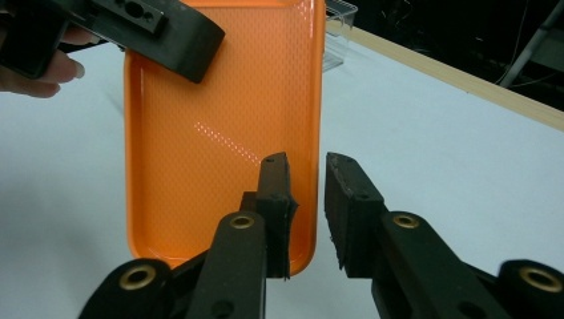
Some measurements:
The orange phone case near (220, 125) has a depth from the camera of 11.1 centimeters.
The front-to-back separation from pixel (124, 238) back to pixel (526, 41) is 116.3 centimeters.
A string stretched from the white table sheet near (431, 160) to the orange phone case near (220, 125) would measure 24.2 centimeters.
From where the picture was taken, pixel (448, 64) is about 166.5 centimeters away.
